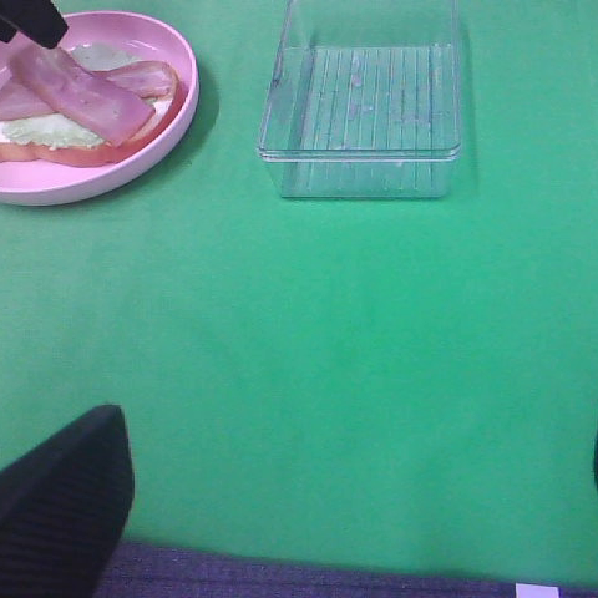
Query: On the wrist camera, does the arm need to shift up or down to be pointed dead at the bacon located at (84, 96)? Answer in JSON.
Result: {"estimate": "up"}
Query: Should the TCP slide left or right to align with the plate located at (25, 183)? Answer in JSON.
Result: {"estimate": "left"}
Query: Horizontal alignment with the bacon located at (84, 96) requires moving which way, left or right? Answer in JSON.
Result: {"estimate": "left"}
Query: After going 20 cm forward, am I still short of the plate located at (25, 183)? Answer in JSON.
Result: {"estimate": true}
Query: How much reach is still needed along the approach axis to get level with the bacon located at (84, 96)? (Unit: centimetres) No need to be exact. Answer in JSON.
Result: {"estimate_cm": 38}
